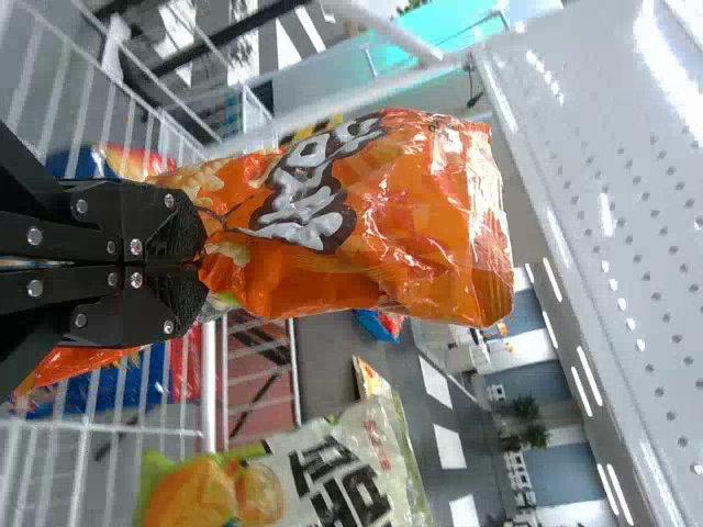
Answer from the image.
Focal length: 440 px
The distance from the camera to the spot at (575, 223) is 34.7 cm.
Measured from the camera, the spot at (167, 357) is 41.9 cm away.
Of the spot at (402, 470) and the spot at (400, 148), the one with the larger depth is the spot at (402, 470).
